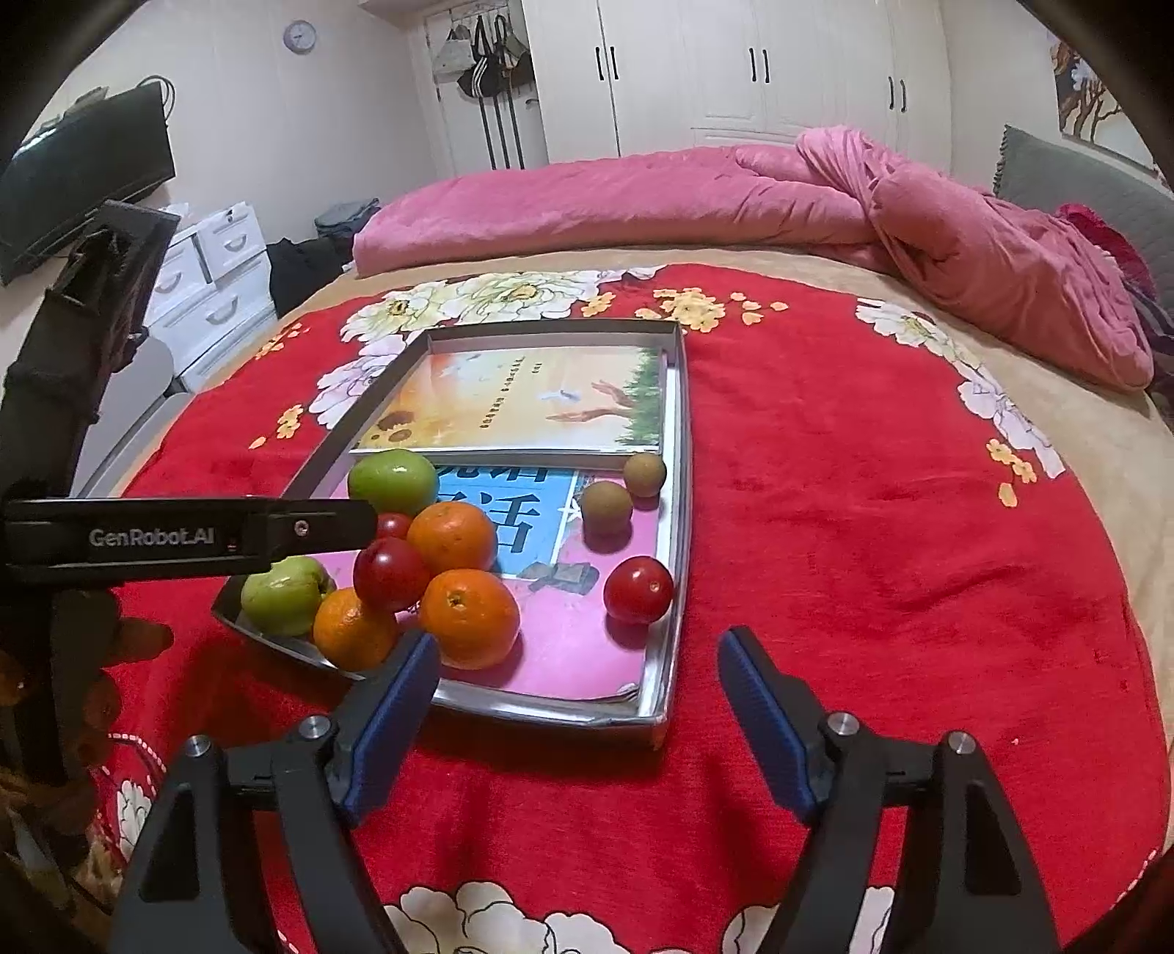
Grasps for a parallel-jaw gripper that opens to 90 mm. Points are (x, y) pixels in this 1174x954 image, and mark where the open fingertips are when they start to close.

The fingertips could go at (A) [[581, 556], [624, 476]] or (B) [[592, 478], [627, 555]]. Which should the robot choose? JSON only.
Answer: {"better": "B", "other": "blocked"}

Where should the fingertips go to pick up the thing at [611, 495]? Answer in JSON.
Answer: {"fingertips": [[562, 506], [653, 520]]}

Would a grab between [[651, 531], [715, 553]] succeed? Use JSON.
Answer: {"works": true}

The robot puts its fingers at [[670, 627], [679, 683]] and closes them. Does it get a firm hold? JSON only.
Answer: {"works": false, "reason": "too_narrow"}

